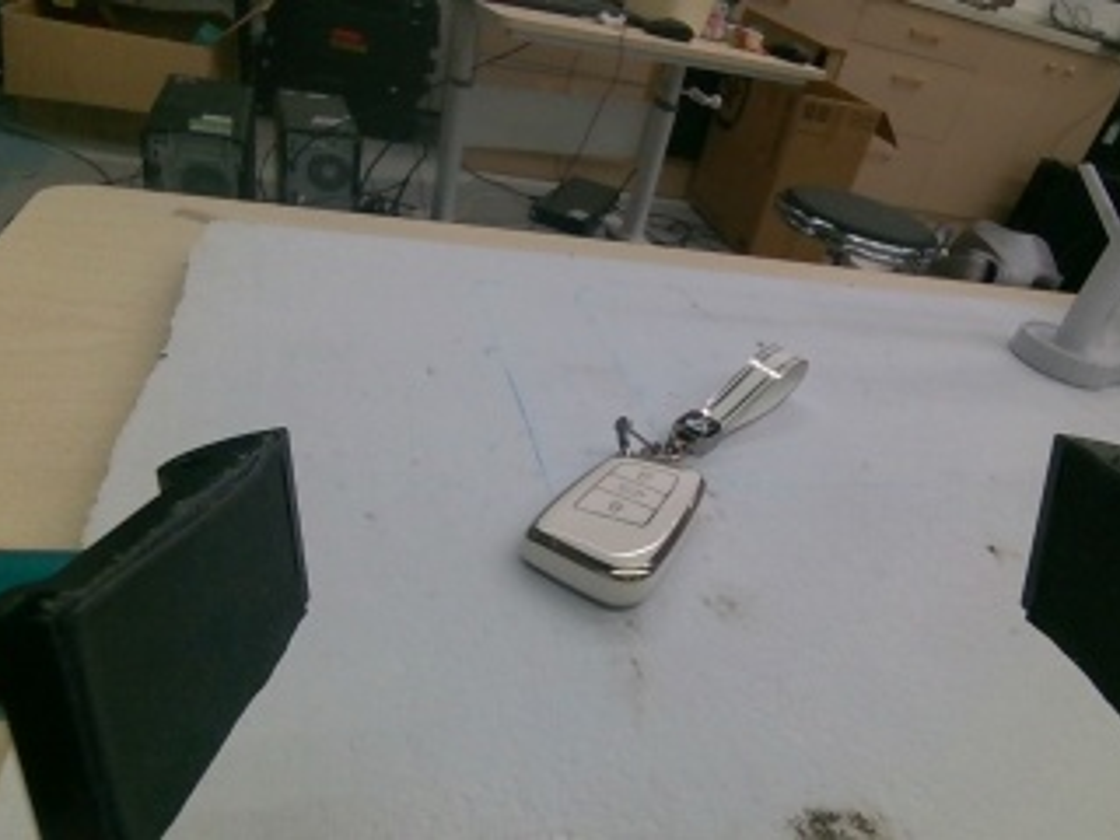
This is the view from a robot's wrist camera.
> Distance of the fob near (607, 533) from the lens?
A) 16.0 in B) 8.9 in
B) 8.9 in
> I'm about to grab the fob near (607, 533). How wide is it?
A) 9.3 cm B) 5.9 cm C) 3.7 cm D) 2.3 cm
C) 3.7 cm
